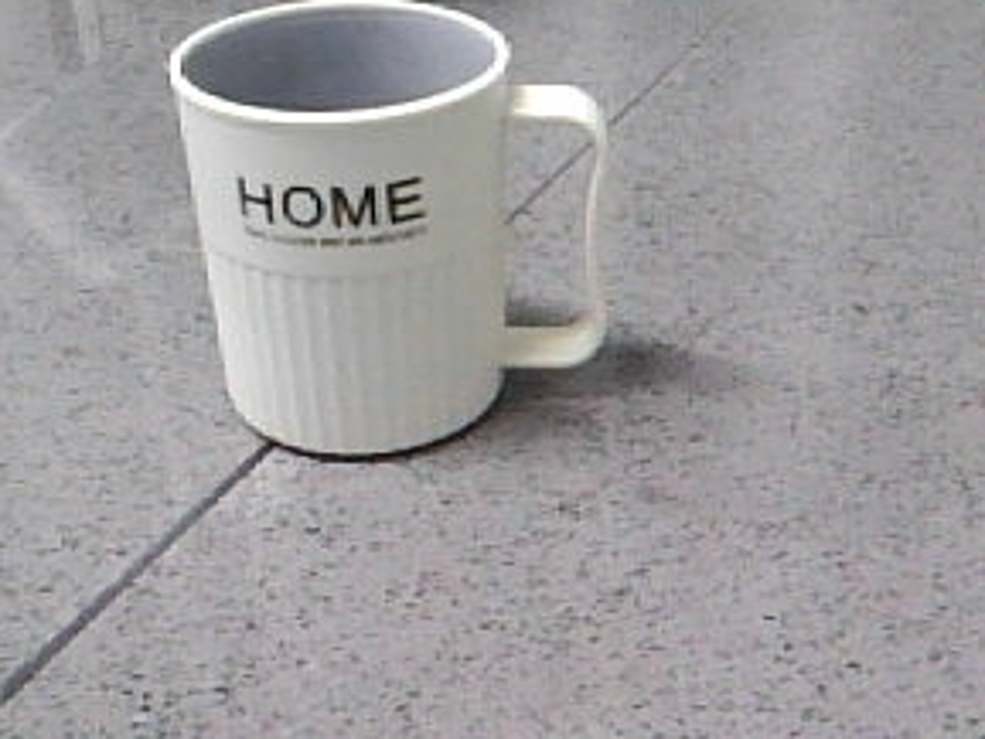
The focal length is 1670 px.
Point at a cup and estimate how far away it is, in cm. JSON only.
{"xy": [342, 120], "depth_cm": 38.2}
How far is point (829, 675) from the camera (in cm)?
36.5
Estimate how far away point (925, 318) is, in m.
0.49
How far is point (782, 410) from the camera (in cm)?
45.6
